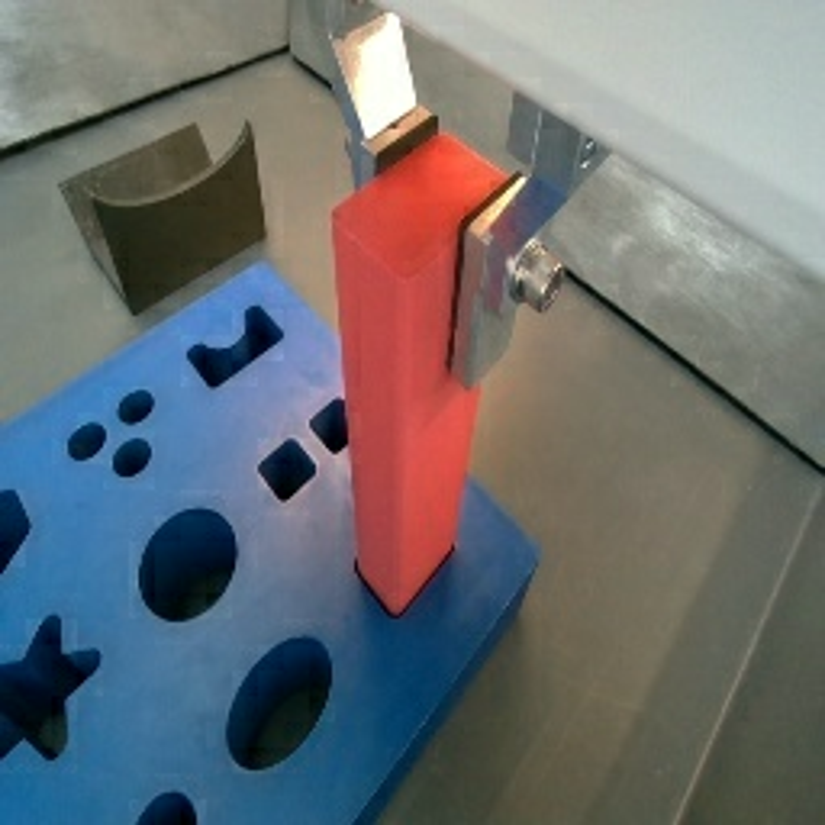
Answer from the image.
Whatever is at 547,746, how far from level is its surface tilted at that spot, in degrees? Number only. 0
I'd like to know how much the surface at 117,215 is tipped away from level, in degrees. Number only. 86
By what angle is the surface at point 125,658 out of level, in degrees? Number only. 1
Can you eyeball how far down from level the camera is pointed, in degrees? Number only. 49
